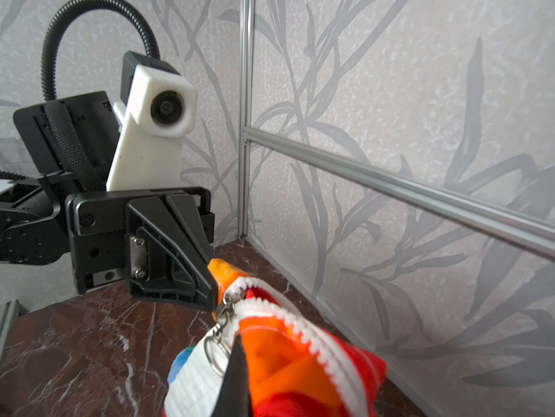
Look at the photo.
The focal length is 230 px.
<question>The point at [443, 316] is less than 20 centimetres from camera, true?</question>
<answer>no</answer>
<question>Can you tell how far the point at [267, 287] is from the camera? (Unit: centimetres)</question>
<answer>The depth is 11.7 centimetres.</answer>
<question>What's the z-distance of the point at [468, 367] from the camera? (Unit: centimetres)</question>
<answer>Estimated at 46.2 centimetres.</answer>
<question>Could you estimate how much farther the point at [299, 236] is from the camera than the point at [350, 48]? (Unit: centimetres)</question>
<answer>I'd say 23.8 centimetres.</answer>
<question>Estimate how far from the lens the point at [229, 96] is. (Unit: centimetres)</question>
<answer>Maybe 74.7 centimetres.</answer>
